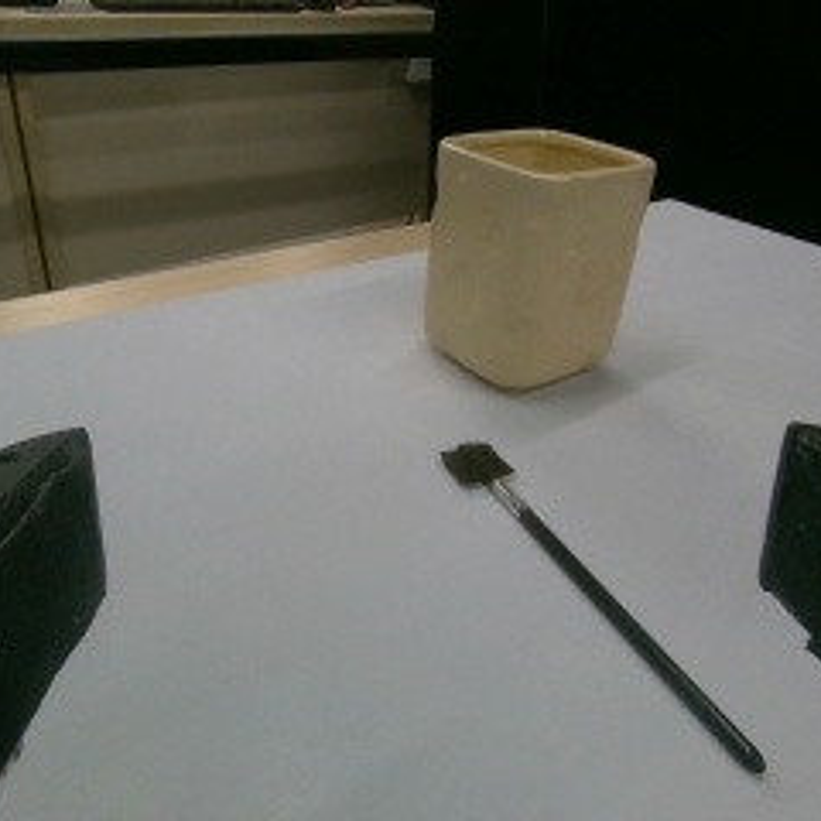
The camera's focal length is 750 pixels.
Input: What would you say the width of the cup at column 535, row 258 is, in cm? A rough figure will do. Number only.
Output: 10
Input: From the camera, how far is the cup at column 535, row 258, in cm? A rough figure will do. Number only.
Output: 33
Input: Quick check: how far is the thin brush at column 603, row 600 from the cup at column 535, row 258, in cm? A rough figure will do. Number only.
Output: 15
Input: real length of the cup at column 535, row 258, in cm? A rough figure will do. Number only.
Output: 14
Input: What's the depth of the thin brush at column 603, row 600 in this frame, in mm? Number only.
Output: 250
